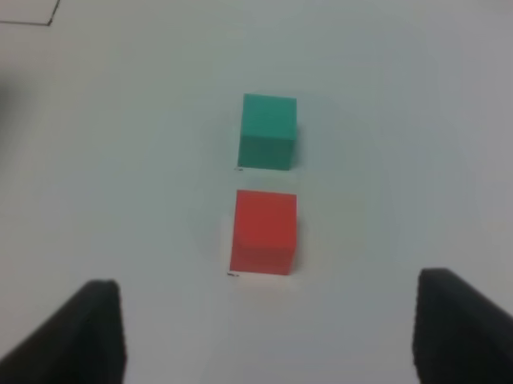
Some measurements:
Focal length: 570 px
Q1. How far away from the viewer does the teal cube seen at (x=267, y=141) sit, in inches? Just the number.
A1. 16.4

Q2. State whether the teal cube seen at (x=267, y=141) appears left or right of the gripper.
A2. right

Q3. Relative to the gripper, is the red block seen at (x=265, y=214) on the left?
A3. no

